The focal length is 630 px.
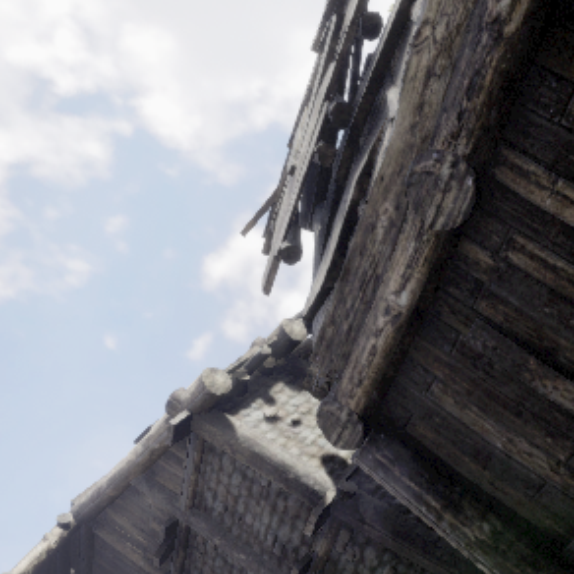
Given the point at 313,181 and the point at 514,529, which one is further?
the point at 313,181

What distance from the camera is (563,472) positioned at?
494 centimetres

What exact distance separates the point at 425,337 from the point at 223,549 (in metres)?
7.78

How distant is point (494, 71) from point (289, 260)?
3.05 meters

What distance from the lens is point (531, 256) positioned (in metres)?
4.68

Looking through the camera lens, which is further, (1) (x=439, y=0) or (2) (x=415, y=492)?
(2) (x=415, y=492)

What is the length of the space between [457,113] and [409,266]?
1146 millimetres

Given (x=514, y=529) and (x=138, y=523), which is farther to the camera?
(x=138, y=523)

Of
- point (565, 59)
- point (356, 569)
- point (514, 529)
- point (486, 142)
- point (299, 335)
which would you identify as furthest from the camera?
point (299, 335)

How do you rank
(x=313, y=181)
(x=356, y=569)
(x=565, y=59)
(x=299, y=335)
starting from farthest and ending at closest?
(x=299, y=335)
(x=313, y=181)
(x=356, y=569)
(x=565, y=59)

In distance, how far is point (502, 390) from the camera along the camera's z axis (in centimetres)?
509

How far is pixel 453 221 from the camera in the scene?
15.9 feet

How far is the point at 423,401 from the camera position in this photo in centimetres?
557

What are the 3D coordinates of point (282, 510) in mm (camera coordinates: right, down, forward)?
(-85, 3818, 10208)

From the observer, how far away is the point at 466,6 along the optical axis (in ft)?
14.8

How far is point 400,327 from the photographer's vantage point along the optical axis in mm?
5367

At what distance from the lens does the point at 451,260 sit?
506 cm

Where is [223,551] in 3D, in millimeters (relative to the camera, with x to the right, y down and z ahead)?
(-1255, 5172, 11546)

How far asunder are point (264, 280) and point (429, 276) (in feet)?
9.92

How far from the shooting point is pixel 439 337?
5.30m

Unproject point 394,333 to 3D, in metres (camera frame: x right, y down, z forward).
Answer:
(0.92, 0.43, 5.40)

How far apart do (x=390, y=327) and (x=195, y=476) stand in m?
7.11

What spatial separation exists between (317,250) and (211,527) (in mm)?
6227
